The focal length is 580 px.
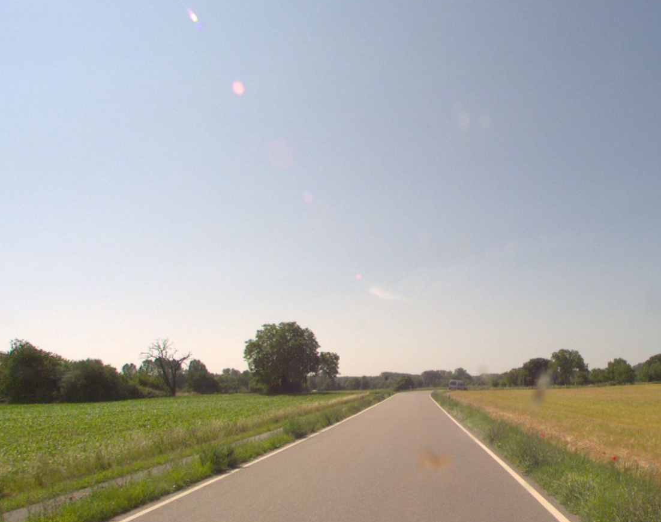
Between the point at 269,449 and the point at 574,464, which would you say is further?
the point at 269,449

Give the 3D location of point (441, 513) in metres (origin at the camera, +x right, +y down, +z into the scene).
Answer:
(1.31, 2.95, 6.47)

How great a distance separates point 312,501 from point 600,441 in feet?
32.5

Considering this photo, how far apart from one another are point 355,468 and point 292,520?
4.32 m

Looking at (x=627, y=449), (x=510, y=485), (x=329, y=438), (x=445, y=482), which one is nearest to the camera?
(x=510, y=485)

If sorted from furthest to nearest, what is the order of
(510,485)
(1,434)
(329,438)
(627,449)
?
(1,434) → (329,438) → (627,449) → (510,485)

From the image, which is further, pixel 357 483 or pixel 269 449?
pixel 269 449

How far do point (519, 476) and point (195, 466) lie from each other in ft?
19.3

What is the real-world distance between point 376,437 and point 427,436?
159cm

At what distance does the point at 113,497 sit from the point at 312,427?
13.5 meters

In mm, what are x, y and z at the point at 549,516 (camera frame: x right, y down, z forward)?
(2543, 2899, 6106)

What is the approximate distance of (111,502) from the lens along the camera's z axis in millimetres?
7865

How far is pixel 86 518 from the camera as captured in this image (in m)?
7.13

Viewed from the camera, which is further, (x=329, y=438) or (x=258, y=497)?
(x=329, y=438)

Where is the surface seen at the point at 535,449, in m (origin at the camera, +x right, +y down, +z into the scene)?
(3.54, 3.15, 9.29)

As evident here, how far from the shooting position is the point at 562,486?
712 centimetres

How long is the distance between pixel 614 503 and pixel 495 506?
1.97m

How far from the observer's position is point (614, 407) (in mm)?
34910

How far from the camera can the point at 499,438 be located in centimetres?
1388

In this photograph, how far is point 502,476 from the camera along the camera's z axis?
9.08m

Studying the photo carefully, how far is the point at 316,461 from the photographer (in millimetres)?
12087

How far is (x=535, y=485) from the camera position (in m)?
8.12

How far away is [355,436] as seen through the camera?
60.1ft
